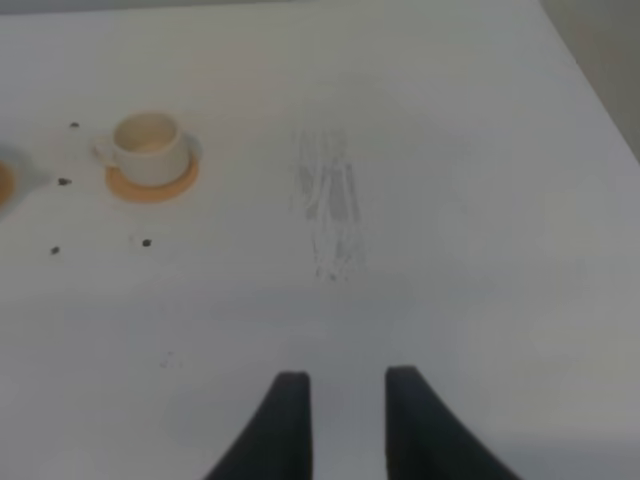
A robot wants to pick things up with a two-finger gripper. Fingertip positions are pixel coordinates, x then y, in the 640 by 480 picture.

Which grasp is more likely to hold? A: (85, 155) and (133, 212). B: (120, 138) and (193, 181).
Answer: B

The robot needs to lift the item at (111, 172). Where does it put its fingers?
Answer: [[97, 178], [209, 145]]

